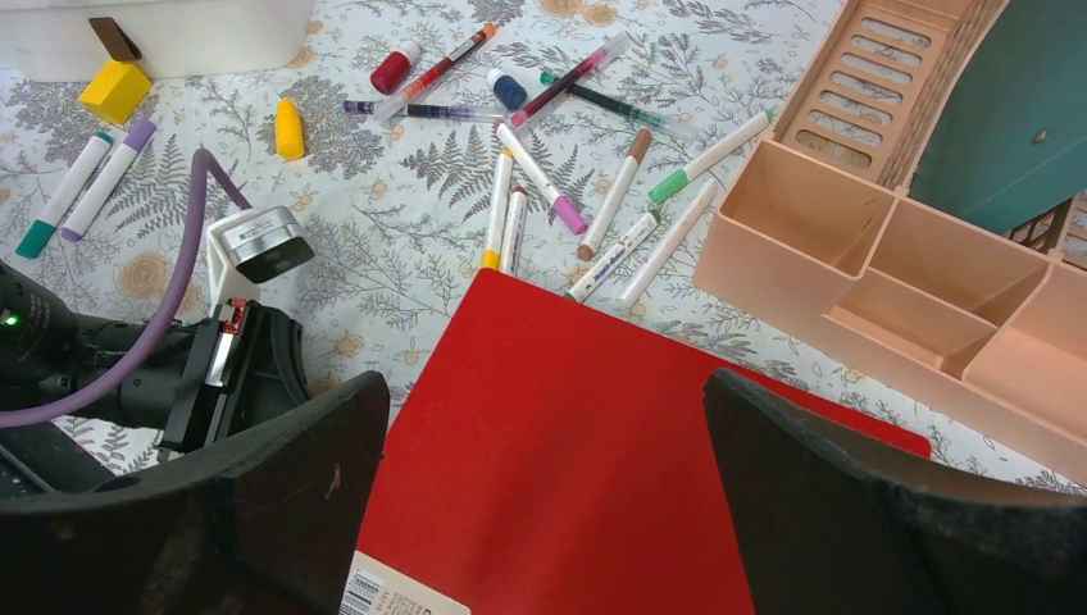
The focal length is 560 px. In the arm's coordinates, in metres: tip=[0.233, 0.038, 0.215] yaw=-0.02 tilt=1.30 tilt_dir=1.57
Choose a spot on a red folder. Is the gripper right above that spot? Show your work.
Red folder: at (549, 509)
Going straight down, the gripper lands at: (574, 480)
Offset right in the picture ~ -0.015 m
Offset up in the picture ~ -0.016 m
Picture right, in the arm's axes = (cos(yaw), sin(yaw)) = (cos(-0.02), sin(-0.02)) = (1.000, -0.020)
Picture up, in the arm's axes = (-sin(yaw), cos(yaw)) = (0.020, 1.000)
Move = offset right * picture right + offset up * picture up = -0.015 * (1.000, -0.020) + (-0.016) * (0.020, 1.000) = (-0.015, -0.016) m
New position = tip + move = (0.233, 0.038) + (-0.015, -0.016) = (0.218, 0.022) m
Distance to move = sqrt((-0.015)**2 + (-0.016)**2) = 0.022 m
Lined up (within 0.02 m)? 0.022 >= 0.02, so no
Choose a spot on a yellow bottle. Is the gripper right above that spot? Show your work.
Yellow bottle: at (289, 121)
Going straight down, the gripper lands at: (574, 480)
Offset right in the picture ~ -0.232 m
Offset up in the picture ~ 0.290 m
Picture right, in the arm's axes = (cos(yaw), sin(yaw)) = (cos(-0.02), sin(-0.02)) = (1.000, -0.020)
Picture up, in the arm's axes = (-sin(yaw), cos(yaw)) = (0.020, 1.000)
Move = offset right * picture right + offset up * picture up = -0.232 * (1.000, -0.020) + 0.290 * (0.020, 1.000) = (-0.226, 0.295) m
New position = tip + move = (0.233, 0.038) + (-0.226, 0.295) = (0.007, 0.333) m
Distance to move = sqrt((-0.226)**2 + 0.295**2) = 0.372 m
Lined up (within 0.02 m)? 0.372 >= 0.02, so no
